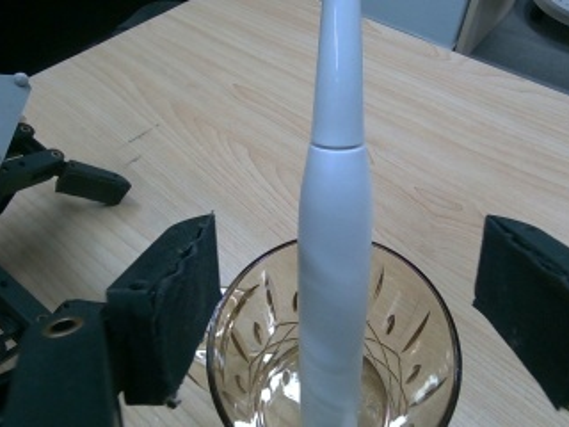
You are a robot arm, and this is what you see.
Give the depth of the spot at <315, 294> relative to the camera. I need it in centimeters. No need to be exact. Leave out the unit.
10
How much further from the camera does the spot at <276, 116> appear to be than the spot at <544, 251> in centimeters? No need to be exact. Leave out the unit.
26
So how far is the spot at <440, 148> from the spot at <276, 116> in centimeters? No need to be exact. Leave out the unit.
14
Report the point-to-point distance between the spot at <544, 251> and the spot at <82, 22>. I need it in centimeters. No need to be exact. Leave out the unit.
158
